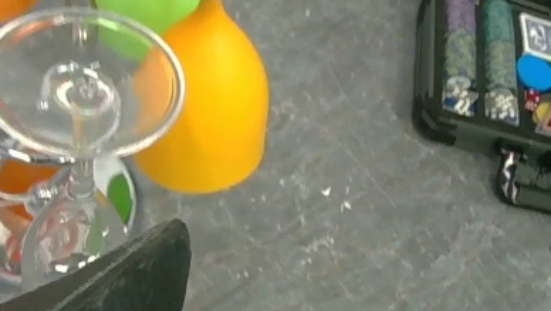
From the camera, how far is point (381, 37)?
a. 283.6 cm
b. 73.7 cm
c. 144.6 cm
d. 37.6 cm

b. 73.7 cm

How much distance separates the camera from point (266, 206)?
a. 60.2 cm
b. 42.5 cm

a. 60.2 cm

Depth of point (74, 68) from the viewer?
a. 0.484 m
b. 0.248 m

b. 0.248 m

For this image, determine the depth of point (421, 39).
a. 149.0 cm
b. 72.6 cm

b. 72.6 cm

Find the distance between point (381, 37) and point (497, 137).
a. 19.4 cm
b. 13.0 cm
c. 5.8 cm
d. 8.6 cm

a. 19.4 cm

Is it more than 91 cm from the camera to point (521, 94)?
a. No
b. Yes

a. No

